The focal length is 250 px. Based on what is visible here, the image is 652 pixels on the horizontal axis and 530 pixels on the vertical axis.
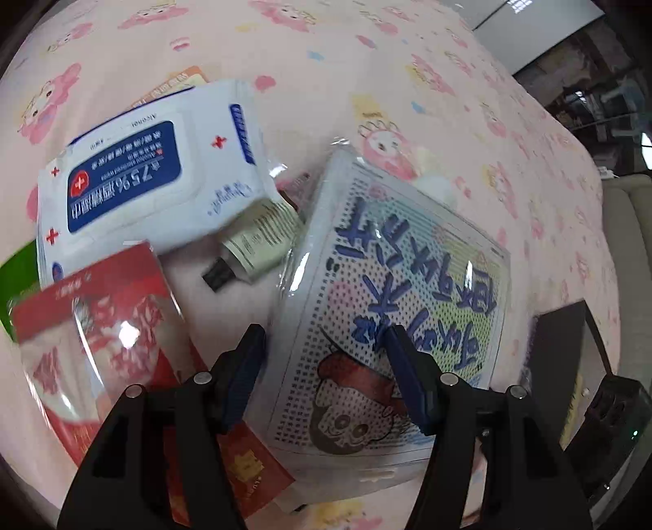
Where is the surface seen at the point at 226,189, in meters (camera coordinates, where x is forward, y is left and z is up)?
(0.104, 0.044, 0.035)

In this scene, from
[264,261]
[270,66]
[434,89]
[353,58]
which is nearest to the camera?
[264,261]

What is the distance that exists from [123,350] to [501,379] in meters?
0.31

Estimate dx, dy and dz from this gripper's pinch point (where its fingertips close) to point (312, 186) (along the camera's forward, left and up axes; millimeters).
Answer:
(18, 7, 84)

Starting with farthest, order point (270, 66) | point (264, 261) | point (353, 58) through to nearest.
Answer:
point (353, 58), point (270, 66), point (264, 261)

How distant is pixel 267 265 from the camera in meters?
0.13

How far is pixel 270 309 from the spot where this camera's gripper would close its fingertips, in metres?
0.03

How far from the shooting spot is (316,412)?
10.4 cm

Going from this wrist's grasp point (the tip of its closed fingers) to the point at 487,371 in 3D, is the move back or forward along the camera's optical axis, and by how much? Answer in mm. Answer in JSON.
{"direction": "forward", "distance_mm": 21}

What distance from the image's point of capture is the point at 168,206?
95 mm

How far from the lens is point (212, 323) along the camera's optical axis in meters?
0.12

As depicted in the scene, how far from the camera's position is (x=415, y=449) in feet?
0.41

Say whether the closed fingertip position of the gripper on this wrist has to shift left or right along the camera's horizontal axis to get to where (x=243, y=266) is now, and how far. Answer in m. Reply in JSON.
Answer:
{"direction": "left", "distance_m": 0.041}

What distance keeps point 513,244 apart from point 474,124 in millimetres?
178

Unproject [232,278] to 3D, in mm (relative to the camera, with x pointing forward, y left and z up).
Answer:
(127, 49, -6)

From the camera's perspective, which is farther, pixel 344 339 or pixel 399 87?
pixel 399 87

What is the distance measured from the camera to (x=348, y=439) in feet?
0.37

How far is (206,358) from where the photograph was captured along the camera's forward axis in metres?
0.11

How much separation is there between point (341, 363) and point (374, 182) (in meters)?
0.09

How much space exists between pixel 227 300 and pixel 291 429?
7.5 centimetres

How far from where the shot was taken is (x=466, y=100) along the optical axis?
0.28m

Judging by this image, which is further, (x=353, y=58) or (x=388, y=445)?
(x=353, y=58)

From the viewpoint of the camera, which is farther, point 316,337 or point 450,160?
point 450,160

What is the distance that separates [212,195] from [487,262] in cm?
18.3

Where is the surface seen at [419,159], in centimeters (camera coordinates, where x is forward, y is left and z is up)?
(20.2, -8.7, 9.8)

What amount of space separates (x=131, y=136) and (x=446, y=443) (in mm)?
178

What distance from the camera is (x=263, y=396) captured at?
0.10m
